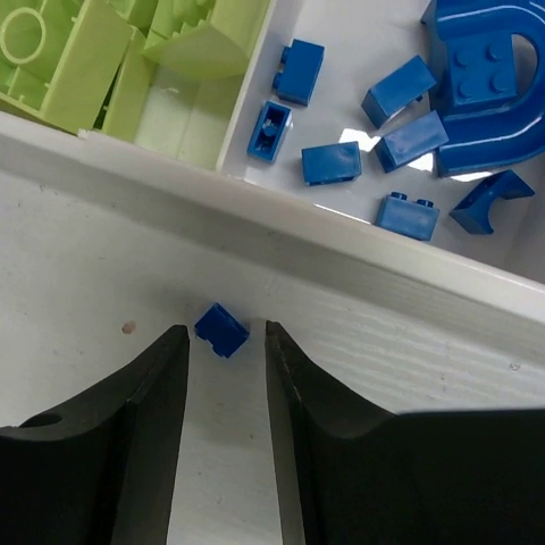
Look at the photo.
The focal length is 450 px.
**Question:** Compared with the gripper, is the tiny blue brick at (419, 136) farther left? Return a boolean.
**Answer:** False

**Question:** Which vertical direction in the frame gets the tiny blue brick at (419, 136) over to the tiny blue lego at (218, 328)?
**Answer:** Down.

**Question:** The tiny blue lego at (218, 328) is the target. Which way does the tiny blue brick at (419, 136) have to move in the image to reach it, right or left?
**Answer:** Left.

